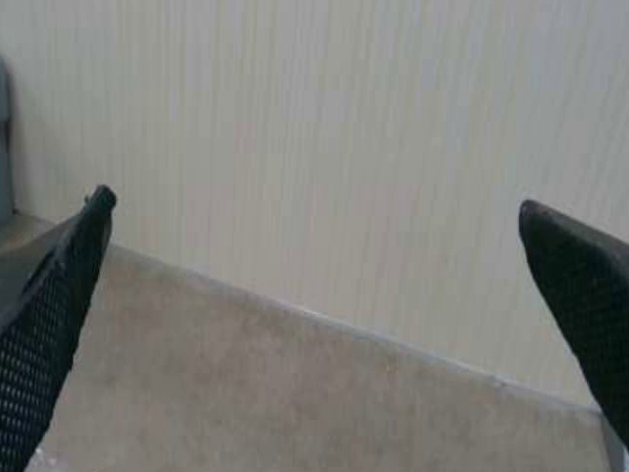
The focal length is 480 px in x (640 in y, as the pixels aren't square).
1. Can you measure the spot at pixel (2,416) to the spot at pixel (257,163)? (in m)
~0.813 metres
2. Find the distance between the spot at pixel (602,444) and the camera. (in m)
~0.811 metres
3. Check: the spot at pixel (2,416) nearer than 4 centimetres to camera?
no
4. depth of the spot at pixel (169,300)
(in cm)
~91.5 centimetres
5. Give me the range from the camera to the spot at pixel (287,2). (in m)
~0.785 metres
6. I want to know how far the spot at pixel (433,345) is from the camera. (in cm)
~89.8 centimetres
